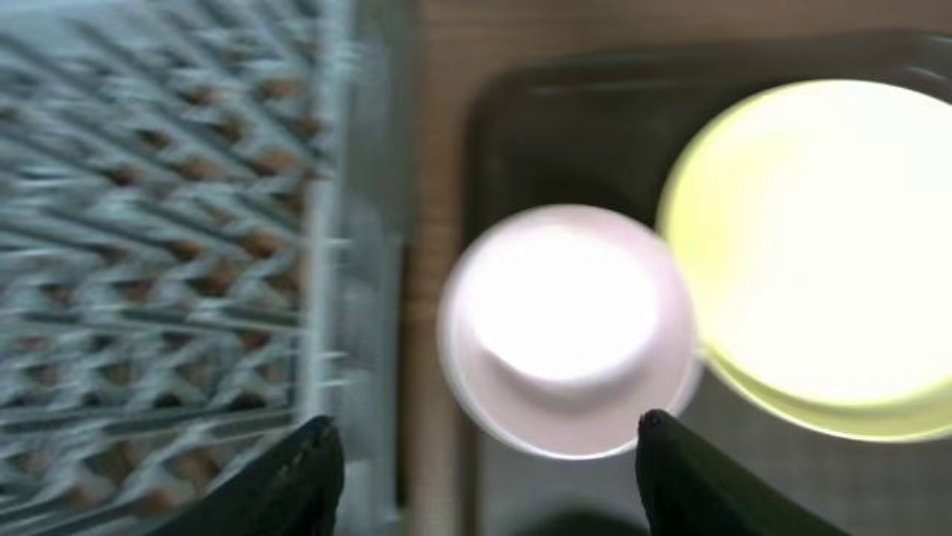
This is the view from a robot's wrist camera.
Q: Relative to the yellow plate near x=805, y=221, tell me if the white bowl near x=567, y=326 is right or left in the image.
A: left
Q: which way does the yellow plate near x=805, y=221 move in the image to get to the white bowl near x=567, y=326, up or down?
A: down
